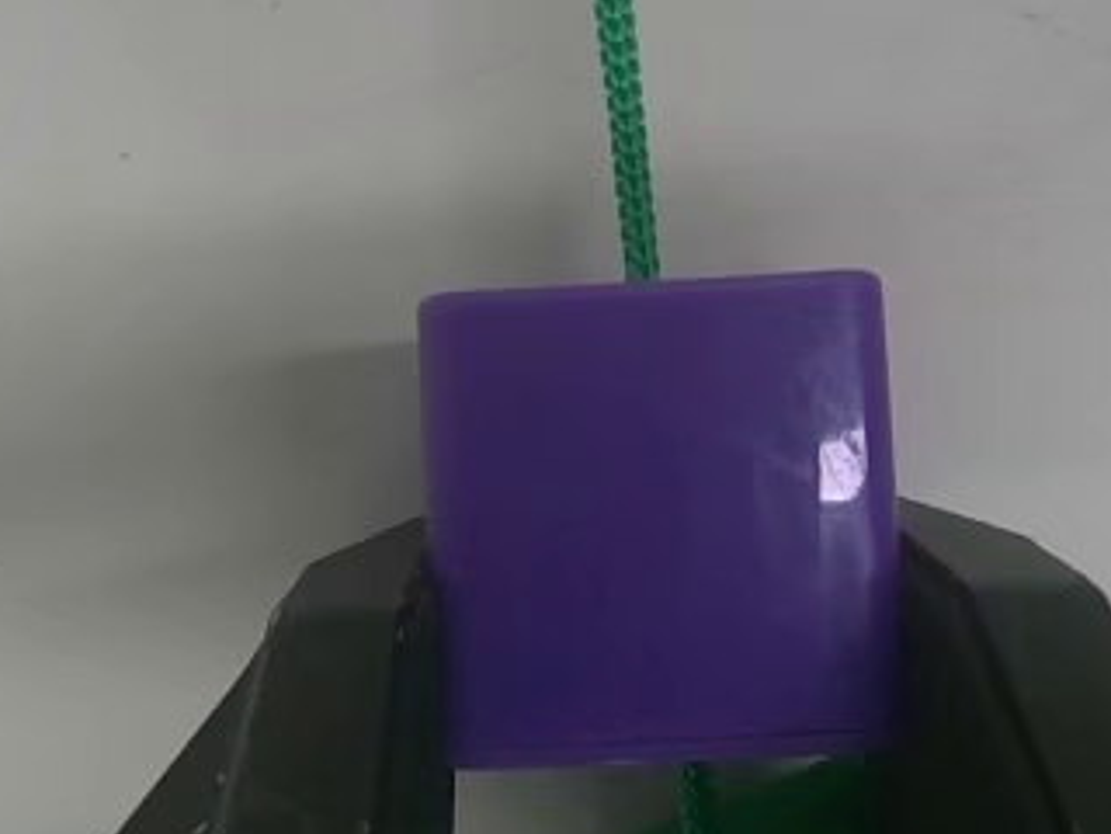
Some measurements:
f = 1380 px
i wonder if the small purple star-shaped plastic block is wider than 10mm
yep
